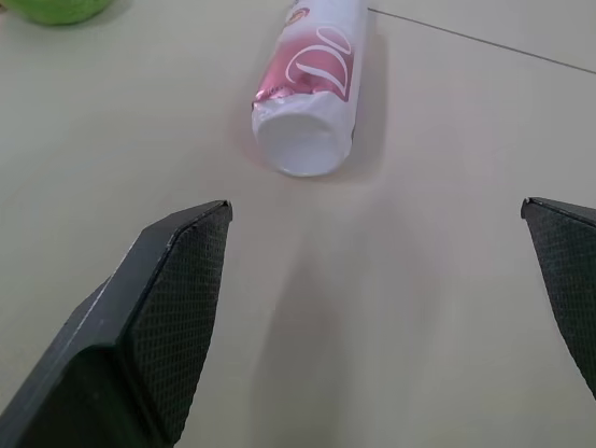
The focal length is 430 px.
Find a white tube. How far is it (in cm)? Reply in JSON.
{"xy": [307, 98], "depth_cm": 14.2}
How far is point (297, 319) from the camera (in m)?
0.121
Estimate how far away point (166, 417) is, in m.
0.063
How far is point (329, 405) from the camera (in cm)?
10.7
